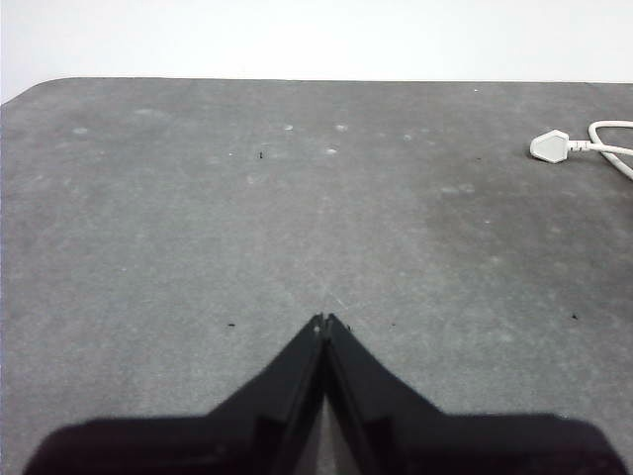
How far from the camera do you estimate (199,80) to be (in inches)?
26.74

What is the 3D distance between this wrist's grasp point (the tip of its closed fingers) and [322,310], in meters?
0.167

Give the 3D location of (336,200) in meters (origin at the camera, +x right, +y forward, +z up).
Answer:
(0.011, 0.402, 0.034)

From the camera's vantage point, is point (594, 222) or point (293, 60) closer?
point (594, 222)

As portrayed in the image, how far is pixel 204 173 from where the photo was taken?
0.437 meters

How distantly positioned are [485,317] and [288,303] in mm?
127

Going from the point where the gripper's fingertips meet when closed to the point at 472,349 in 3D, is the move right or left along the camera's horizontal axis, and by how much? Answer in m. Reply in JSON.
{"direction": "right", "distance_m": 0.087}

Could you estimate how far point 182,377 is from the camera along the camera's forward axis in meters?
0.244

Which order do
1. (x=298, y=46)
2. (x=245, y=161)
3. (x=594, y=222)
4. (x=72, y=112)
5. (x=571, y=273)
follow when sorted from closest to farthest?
(x=571, y=273), (x=594, y=222), (x=245, y=161), (x=72, y=112), (x=298, y=46)

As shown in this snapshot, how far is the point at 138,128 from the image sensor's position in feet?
1.714

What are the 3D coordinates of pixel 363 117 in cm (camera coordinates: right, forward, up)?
(5.0, 57.5, 15.5)

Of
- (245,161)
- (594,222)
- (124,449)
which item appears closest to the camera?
(124,449)

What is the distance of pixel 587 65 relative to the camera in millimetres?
723

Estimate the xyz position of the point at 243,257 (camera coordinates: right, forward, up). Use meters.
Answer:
(-0.059, 0.330, -0.014)

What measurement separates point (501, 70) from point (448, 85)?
0.100 metres

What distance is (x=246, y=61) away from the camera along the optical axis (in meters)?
0.681

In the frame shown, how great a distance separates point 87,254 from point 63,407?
0.131 meters

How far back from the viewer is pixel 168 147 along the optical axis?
481 mm

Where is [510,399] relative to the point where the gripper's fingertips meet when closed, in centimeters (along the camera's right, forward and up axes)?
(9.8, 11.6, -5.6)

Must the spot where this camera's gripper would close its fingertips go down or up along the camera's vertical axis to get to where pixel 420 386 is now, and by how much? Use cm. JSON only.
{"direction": "down", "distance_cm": 5.1}

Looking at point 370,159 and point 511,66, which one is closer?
point 370,159

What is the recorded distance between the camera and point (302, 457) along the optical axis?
0.300 ft

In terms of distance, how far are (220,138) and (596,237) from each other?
38.2 cm

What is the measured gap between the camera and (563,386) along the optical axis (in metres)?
0.247

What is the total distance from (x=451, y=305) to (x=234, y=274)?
149 millimetres

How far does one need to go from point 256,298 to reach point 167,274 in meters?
0.068

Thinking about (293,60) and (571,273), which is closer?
(571,273)
